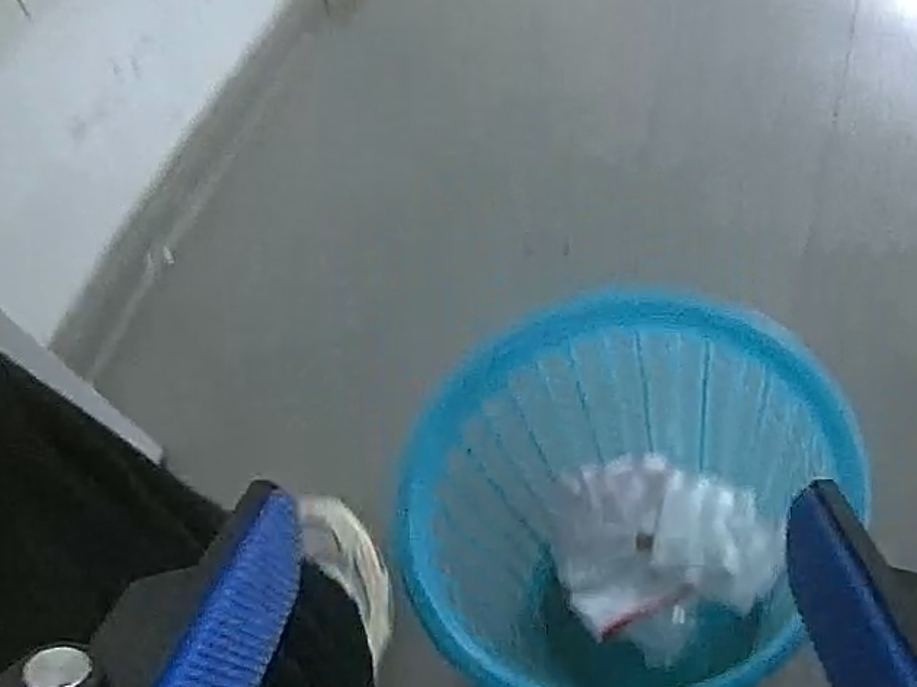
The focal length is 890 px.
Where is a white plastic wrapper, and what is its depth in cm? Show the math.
Pixel: (657, 539)
Endpoints: (569, 602), (741, 487)
Apparent size = sqrt((741 - 569)**2 + (602 - 487)**2) = 207 px
Real size ~ 14.8 cm
Depth = focal length * real size / apparent size = 890 * 14.8 / 207 = 63.6 cm
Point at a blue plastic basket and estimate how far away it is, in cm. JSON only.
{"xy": [696, 382], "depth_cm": 58.7}
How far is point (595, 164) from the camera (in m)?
0.955
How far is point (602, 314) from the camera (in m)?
0.560
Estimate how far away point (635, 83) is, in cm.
101.9
